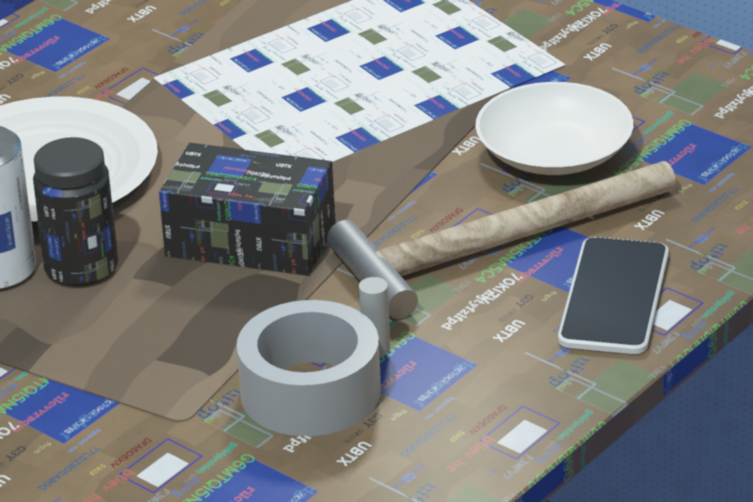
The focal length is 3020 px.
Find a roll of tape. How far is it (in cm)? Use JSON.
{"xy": [312, 391], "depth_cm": 222.5}
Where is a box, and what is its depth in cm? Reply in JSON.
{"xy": [248, 209], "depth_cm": 239.3}
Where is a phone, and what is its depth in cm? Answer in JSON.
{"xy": [613, 296], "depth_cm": 236.5}
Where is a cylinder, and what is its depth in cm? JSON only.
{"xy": [376, 309], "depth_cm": 230.0}
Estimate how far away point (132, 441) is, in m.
2.25
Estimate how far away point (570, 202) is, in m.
2.44
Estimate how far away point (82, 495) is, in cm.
220.3
